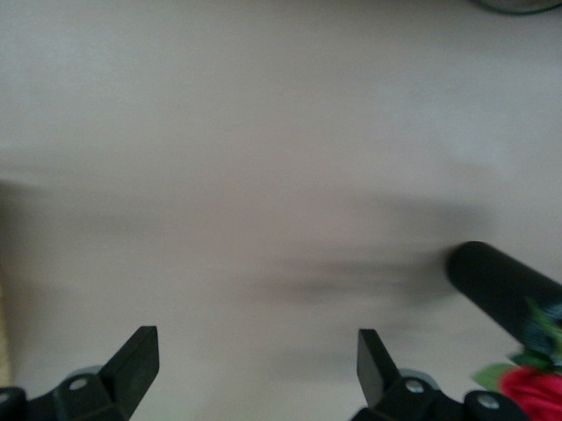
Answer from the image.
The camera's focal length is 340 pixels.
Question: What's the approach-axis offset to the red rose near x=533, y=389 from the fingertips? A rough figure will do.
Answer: 8cm

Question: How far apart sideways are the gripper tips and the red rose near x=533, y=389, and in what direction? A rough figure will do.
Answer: 20cm to the right

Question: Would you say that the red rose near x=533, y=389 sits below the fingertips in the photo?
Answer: yes

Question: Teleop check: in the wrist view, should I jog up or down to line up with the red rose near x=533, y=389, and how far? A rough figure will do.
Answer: 9cm down

